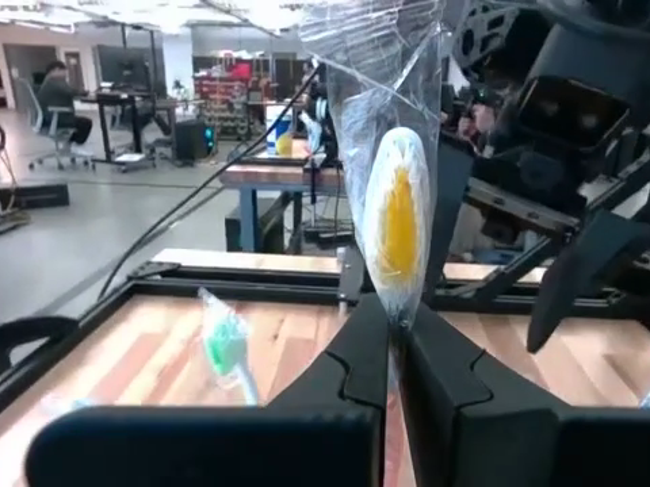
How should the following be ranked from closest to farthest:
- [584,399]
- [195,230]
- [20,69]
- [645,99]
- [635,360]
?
[645,99] < [584,399] < [635,360] < [195,230] < [20,69]

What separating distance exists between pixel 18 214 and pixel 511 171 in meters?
4.609

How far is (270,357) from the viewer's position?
0.517 metres

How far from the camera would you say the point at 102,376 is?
48.4 cm

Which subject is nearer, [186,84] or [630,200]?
[630,200]

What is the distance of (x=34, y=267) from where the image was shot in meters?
3.033

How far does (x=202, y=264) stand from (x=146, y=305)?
5.25 inches

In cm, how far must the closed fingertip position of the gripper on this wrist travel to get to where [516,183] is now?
16.5

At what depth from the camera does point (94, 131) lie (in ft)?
17.705

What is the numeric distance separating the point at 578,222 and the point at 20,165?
226.66 inches

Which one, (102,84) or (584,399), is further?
(102,84)

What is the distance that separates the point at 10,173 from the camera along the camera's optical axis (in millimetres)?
4427

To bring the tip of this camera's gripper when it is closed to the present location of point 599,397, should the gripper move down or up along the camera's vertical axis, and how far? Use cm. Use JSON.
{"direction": "down", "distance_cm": 14.3}

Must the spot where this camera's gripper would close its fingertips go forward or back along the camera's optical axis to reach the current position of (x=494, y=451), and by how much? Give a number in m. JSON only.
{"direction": "back", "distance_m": 0.062}

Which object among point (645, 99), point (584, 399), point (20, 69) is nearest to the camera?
point (645, 99)

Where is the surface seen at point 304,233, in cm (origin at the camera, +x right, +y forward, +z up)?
(-11.9, 259.6, 5.9)

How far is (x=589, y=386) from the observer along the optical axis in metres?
0.462

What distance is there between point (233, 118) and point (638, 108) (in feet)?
16.705

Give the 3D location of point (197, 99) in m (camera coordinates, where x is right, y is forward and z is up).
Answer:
(-1.411, 4.939, 1.599)

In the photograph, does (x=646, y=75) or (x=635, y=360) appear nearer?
(x=646, y=75)

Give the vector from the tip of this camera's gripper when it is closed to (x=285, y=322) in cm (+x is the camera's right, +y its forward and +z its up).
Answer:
(-6.9, 48.8, -8.7)

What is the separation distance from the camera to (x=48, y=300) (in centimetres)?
257.9

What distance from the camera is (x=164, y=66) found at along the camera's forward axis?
16.055 feet

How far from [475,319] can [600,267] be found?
16.32 inches

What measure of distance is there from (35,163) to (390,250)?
6.033 meters

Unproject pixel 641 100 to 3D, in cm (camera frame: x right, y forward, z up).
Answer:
(14.3, 19.0, 6.5)

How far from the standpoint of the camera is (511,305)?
61.2 cm
